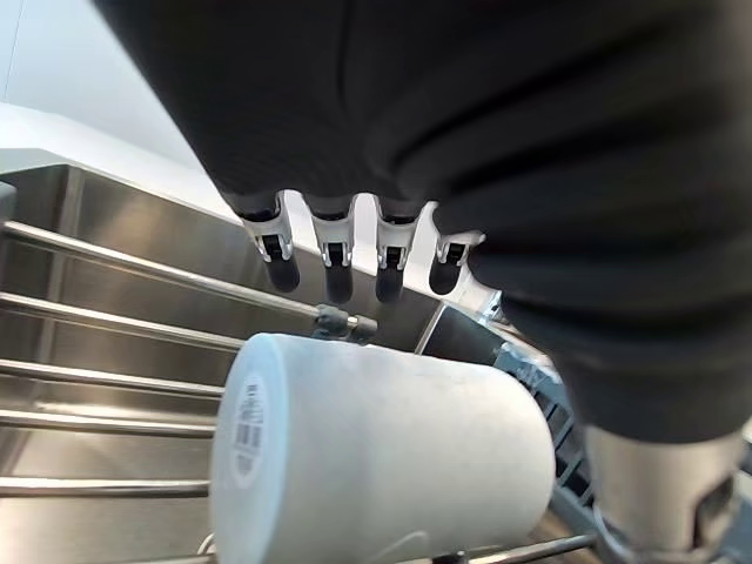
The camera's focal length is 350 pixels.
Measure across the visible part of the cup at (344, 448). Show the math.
Physical size ≈ 12.3 cm
Edge pixels: (213, 448), (552, 448)
Size in pixels = 552 − 213 = 339 px
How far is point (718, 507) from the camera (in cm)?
8.2
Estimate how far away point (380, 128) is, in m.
0.062
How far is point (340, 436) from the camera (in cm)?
9.9
